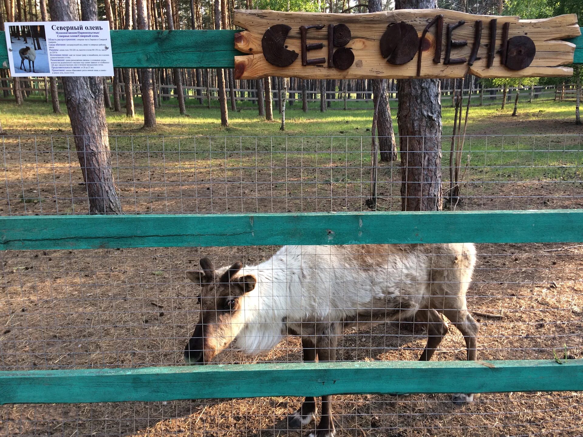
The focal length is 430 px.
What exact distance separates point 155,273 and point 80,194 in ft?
18.8

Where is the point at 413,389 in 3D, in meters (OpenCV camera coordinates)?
(0.74, 1.04, 2.62)

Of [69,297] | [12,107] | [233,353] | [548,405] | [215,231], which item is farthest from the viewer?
[12,107]

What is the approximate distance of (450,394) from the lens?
13.9ft

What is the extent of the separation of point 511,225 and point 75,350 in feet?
14.6

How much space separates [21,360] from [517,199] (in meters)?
8.78

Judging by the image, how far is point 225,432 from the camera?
12.1 feet

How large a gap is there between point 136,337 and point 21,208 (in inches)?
250

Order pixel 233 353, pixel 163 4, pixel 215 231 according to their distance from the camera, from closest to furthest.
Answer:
pixel 215 231 → pixel 233 353 → pixel 163 4

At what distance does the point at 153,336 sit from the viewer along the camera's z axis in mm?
4887

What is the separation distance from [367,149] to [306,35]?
1171 cm

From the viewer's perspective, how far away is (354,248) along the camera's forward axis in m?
4.15

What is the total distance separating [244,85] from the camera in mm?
42000

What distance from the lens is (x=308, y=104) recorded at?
130ft

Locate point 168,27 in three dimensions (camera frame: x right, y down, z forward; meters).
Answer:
(-7.34, -11.37, 25.66)

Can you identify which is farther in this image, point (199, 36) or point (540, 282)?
point (540, 282)

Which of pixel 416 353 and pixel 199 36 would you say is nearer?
pixel 199 36

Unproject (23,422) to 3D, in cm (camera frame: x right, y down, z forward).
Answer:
(-228, 174, 366)

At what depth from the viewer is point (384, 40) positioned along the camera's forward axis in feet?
9.34

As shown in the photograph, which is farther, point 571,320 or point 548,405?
point 571,320

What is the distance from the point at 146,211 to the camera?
8.81 meters

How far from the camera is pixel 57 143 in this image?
14.3 metres

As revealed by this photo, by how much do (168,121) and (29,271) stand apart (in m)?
16.6
